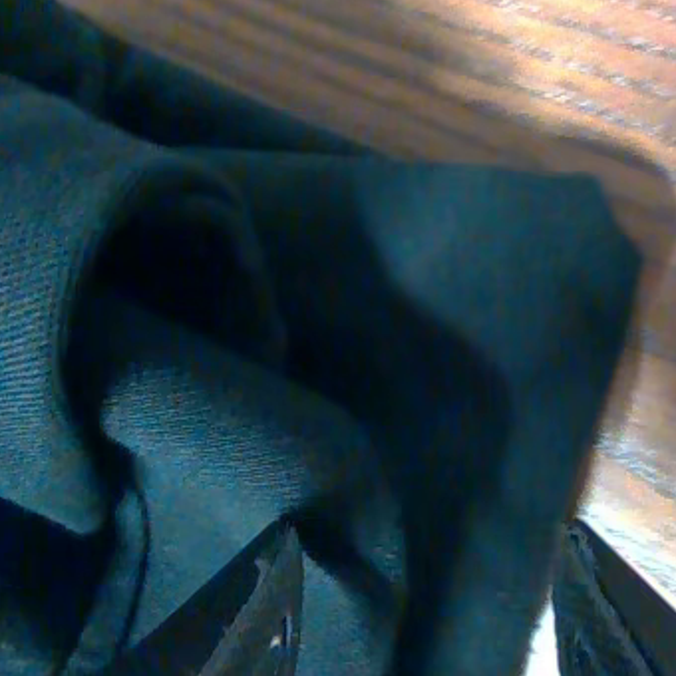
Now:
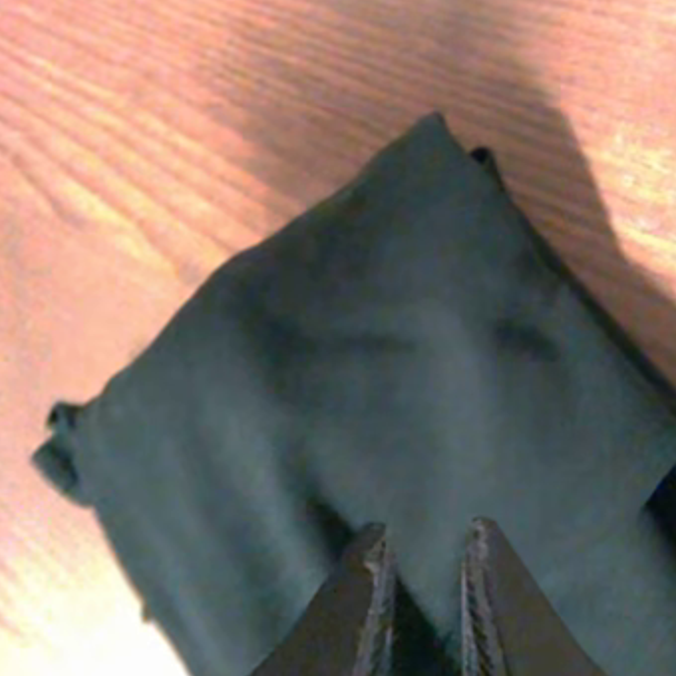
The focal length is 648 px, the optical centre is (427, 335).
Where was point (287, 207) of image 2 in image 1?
out of view
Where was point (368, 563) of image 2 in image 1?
on the gripper
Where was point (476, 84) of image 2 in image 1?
out of view
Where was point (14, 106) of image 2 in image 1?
out of view
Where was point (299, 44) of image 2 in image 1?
out of view
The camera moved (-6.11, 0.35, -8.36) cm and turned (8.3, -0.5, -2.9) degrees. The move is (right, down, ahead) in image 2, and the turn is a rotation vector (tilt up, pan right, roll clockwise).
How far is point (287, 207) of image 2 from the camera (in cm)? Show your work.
In image 1: out of view, so can't triangulate
Depth by eye ≈ 27.4 cm
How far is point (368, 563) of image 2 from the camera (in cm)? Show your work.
In image 1: it moves with the camera, so can't triangulate
Depth by eye ≈ 7.7 cm
